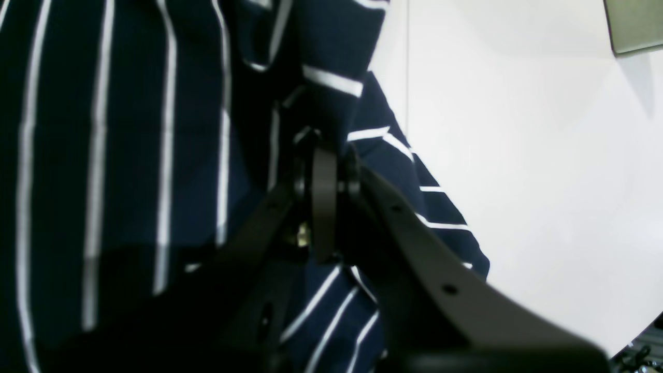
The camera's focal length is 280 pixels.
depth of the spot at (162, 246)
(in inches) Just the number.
5.3
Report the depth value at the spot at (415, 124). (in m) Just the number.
0.209
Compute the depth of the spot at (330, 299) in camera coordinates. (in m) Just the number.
0.174
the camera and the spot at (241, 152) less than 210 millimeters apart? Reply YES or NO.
YES
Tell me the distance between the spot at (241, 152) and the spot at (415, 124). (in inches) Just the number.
5.1
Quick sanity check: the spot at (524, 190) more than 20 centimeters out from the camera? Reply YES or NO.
YES
